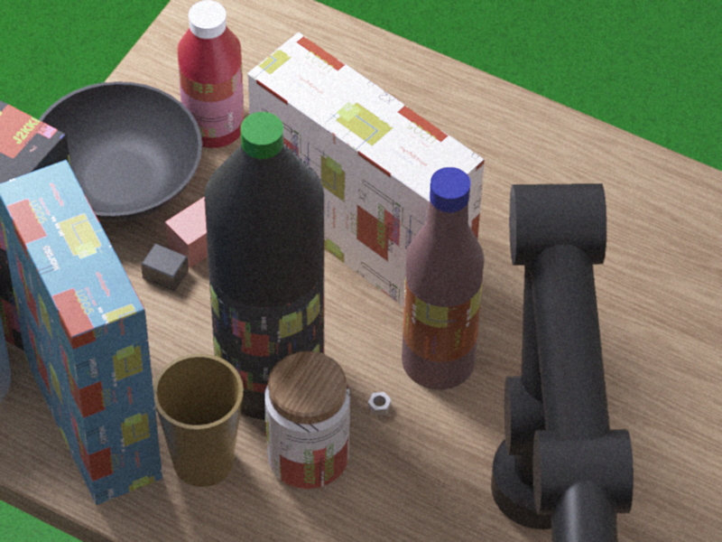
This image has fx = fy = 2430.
- nearest pick (the bowl at (127, 146), the jar at (308, 419)): the jar
- further back: the nut at (382, 398) or the point at (35, 93): the point at (35, 93)
- true distance the point at (325, 210) to the point at (336, 164): 0.2 feet
- viewer distance to the point at (132, 146): 6.9 feet
- viewer distance to the box at (360, 157): 6.2 feet
- the point at (419, 52) ↔ the bowl at (127, 146) distance: 0.9 feet
- the nut at (382, 398) → the box at (360, 157) length: 0.6 feet
